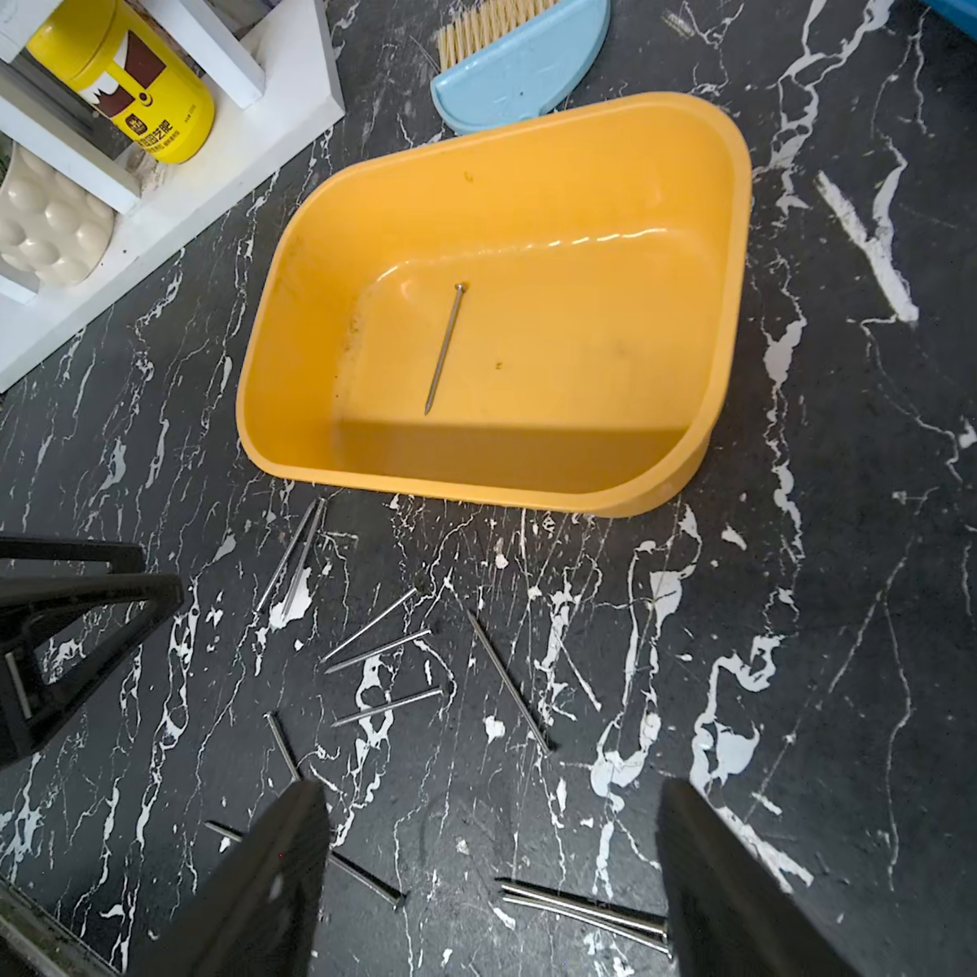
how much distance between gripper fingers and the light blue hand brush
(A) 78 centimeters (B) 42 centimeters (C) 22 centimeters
B
